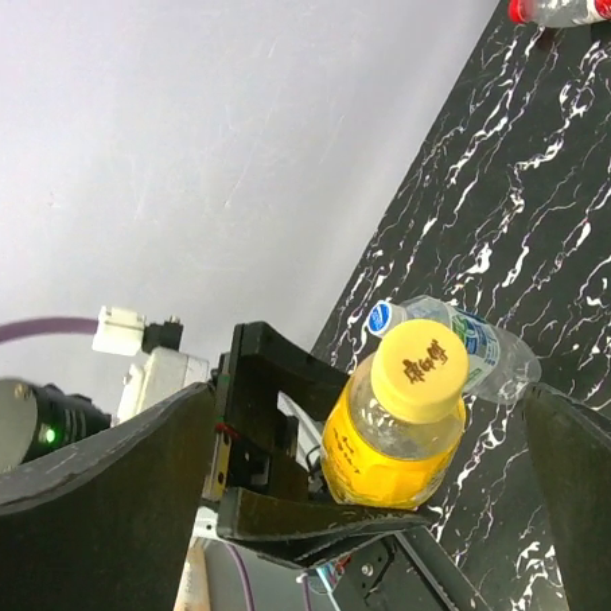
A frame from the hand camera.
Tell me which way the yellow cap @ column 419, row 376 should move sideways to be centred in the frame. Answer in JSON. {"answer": "left"}
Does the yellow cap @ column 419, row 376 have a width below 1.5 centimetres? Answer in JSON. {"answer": false}
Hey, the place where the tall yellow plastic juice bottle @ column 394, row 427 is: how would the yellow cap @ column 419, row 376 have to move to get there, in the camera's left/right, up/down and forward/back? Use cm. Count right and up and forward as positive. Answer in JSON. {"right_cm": -0.7, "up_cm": -2.1, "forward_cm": 2.6}
